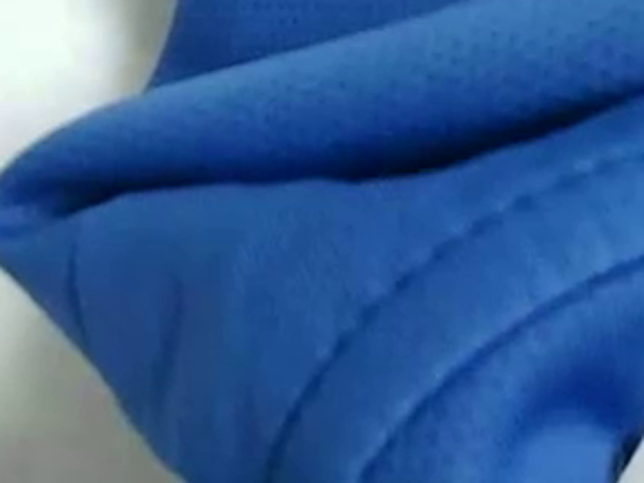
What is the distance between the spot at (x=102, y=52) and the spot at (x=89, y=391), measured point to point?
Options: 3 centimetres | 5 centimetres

5 centimetres

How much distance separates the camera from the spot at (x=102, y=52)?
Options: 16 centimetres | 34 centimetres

16 centimetres

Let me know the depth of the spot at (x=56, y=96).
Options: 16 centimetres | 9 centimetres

16 centimetres

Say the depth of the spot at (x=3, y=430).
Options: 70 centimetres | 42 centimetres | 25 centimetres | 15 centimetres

15 centimetres

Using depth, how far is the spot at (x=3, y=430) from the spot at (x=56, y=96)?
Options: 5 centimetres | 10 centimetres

5 centimetres

